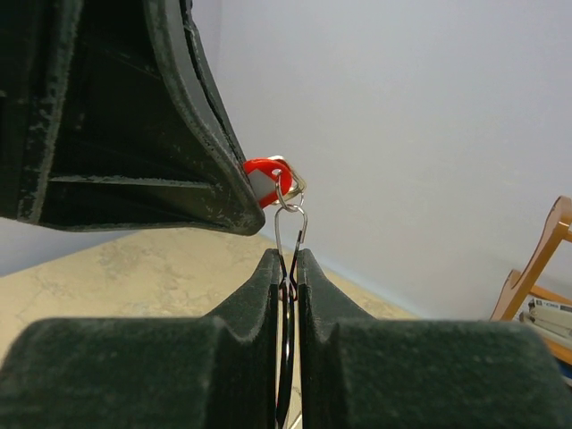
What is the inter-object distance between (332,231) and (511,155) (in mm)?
364

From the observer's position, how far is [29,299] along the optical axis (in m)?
0.54

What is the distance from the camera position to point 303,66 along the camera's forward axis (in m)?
0.71

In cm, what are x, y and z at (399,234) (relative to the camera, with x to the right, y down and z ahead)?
(21.0, 3.0, 68.2)

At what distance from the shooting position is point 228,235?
0.82 metres

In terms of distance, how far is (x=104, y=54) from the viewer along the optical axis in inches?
2.99

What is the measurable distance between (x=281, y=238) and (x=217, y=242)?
0.16 m

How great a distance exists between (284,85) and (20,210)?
710mm

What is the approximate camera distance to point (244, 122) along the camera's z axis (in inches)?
32.89

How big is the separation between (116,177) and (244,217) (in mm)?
50

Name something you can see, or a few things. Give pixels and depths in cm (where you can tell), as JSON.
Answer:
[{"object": "keyring", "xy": [289, 231]}, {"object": "red-headed key", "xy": [261, 172], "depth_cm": 12.9}]

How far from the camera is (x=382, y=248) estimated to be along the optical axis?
71.1 cm

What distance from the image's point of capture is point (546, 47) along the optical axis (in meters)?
0.48

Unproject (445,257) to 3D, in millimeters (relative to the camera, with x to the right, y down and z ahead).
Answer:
(282, 71, 641)

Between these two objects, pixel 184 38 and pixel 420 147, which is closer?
pixel 184 38

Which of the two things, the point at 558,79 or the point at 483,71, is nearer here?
the point at 558,79

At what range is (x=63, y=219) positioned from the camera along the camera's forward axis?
0.347ft

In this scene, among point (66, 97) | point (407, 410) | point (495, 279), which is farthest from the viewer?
point (495, 279)
